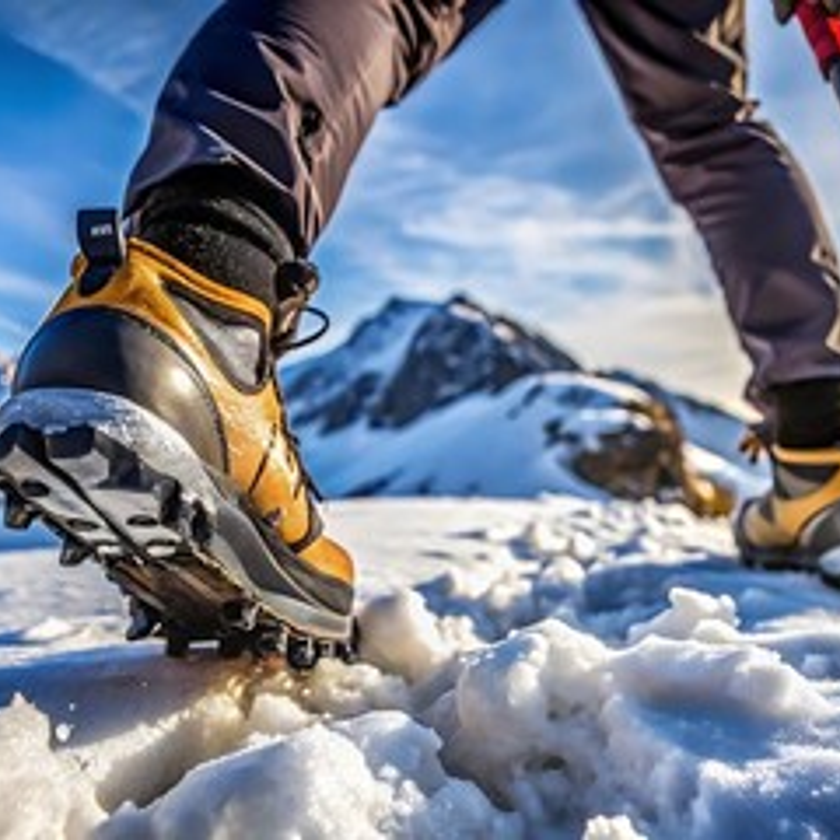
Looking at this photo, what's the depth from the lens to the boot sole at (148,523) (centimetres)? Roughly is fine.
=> 49
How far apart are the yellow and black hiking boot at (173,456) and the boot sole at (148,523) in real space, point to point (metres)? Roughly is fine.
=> 0.03
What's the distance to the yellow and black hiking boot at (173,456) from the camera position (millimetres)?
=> 492
